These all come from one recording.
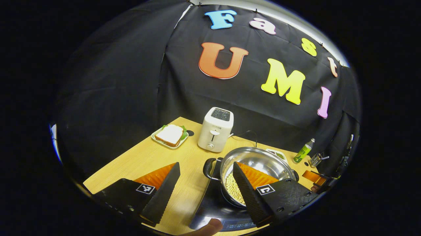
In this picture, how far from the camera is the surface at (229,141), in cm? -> 55.2 cm
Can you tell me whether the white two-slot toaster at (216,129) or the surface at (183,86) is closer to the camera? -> the white two-slot toaster at (216,129)
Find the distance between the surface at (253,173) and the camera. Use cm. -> 10.5 cm
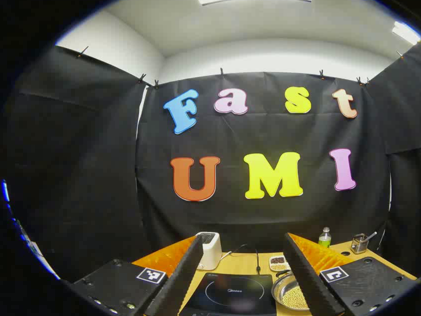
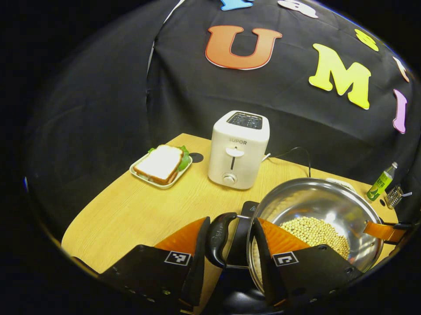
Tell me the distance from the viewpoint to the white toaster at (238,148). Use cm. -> 25.7 cm
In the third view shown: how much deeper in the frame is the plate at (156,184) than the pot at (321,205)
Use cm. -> 11.0 cm
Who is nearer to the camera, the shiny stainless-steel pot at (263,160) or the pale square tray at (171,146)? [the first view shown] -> the shiny stainless-steel pot
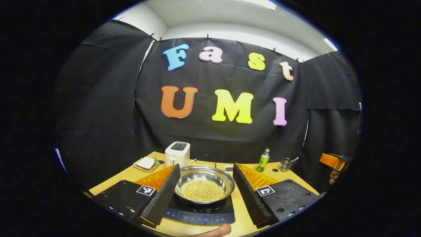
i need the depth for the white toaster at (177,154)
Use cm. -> 52.1 cm
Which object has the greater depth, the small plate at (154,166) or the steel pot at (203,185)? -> the small plate
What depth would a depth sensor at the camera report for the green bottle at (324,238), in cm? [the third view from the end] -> 47.3 cm
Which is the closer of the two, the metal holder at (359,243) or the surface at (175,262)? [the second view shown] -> the surface at (175,262)
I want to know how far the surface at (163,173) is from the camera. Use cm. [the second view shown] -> 102.3 cm
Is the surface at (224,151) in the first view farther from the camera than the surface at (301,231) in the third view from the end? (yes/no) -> no
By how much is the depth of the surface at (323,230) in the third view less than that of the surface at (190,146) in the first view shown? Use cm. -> 29.1 cm
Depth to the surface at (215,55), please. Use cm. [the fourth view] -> 84.1 cm
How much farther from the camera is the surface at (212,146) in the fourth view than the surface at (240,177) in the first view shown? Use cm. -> 75.0 cm
